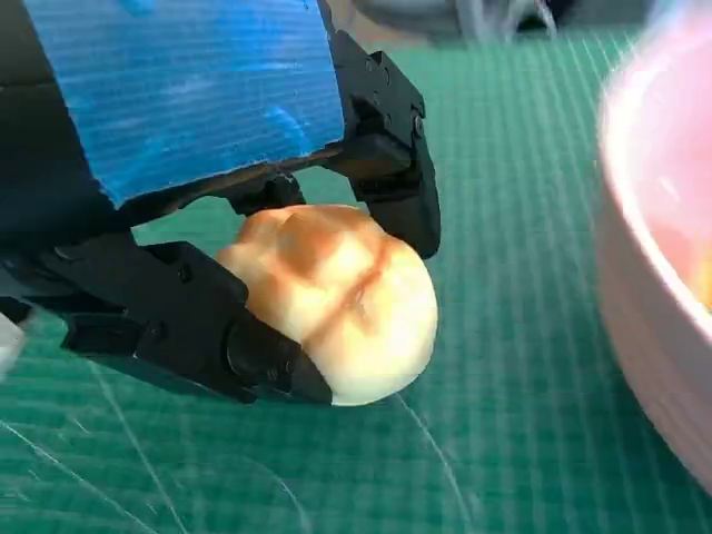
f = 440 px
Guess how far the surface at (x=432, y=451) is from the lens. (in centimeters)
15.5
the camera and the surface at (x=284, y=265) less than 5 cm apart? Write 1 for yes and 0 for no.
0
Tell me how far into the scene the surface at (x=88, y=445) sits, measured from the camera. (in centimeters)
17.3
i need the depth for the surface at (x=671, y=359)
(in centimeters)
8.8
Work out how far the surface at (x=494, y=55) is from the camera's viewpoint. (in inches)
12.6
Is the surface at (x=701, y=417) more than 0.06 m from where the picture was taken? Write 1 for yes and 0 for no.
1
